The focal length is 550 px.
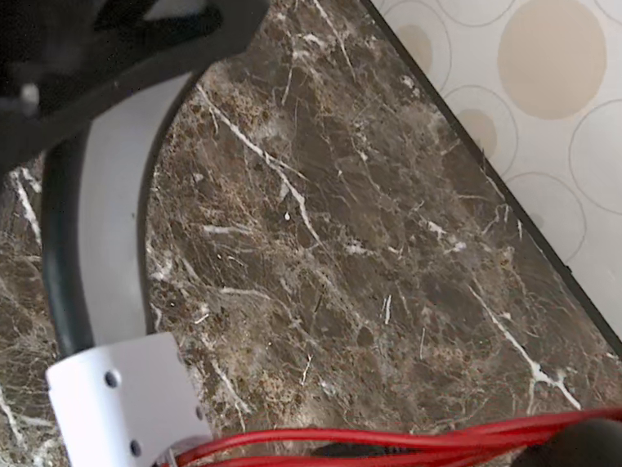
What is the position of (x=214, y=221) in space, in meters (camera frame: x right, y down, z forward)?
(-0.082, -0.007, 0.470)

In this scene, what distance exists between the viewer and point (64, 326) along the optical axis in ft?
0.45

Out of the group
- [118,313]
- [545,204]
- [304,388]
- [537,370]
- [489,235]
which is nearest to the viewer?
[118,313]

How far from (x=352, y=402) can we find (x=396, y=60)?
0.35 metres

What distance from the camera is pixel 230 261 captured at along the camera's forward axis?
0.46 meters

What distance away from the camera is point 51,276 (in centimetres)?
13.7

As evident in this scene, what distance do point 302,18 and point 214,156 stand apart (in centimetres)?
18.7

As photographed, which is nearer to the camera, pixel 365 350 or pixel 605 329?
pixel 365 350

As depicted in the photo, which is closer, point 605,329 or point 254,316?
point 254,316

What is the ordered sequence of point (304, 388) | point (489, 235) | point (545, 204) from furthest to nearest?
1. point (545, 204)
2. point (489, 235)
3. point (304, 388)

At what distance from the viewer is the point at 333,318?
46.9 cm

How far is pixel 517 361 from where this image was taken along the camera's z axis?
513 millimetres

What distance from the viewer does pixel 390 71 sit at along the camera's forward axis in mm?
602

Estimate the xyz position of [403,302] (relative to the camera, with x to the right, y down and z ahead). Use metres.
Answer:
(0.083, 0.060, 0.498)

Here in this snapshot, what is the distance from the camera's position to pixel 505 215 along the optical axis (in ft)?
1.89

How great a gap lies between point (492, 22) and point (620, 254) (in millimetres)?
251

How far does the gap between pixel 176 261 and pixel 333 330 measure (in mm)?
141

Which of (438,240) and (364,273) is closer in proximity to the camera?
(364,273)

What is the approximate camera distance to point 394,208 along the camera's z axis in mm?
536

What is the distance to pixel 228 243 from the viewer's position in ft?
1.53

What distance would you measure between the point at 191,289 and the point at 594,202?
403 millimetres

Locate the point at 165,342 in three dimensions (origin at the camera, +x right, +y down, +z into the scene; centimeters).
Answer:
(-4.1, 2.9, 15.0)

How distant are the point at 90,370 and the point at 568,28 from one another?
1.694 feet
